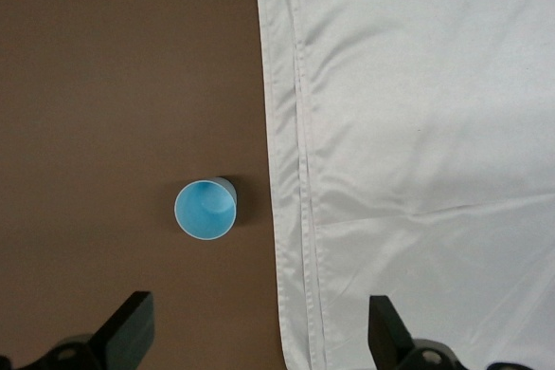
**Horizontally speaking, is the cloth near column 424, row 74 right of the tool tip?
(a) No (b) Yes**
b

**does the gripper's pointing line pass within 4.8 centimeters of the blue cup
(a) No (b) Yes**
a

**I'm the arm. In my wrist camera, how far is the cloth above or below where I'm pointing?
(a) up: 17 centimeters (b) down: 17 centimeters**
a

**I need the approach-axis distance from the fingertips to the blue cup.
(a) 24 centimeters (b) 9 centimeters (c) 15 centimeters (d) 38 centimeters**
d

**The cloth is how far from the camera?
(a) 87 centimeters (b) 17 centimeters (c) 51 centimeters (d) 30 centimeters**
c

